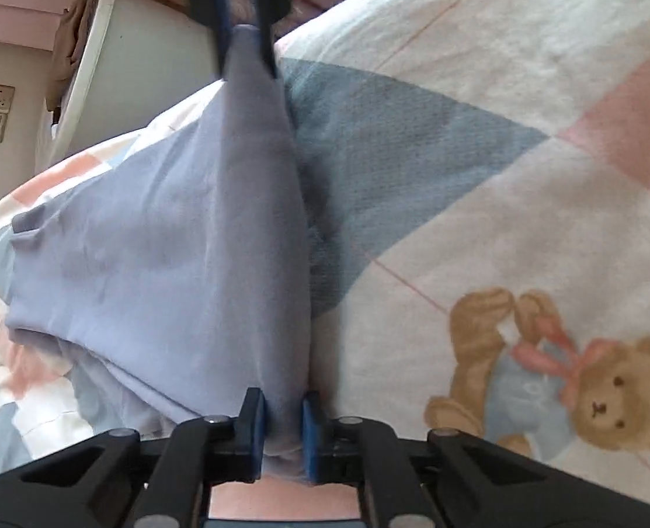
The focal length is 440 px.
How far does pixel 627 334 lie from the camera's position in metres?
0.08

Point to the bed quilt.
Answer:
[555,117]

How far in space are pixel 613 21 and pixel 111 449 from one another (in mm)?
158

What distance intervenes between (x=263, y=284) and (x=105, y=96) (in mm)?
702

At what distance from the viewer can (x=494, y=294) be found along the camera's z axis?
4.15 inches

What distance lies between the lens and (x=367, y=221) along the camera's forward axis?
0.14 meters

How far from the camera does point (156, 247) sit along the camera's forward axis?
0.707ft

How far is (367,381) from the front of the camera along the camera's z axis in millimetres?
130

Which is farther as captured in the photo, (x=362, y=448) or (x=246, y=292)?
(x=246, y=292)

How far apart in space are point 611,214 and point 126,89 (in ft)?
2.59

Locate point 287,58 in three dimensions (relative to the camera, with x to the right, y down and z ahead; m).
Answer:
(-0.014, -0.088, 0.171)

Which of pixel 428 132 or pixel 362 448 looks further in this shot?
pixel 428 132

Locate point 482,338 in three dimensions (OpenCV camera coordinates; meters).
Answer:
(0.041, 0.018, 0.107)

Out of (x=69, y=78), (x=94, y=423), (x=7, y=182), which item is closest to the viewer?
(x=94, y=423)

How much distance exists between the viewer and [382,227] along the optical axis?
131 millimetres

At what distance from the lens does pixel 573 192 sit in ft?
0.30

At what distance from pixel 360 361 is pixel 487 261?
0.05 meters

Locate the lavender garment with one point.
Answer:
(200,251)

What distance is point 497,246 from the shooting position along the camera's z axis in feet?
0.35
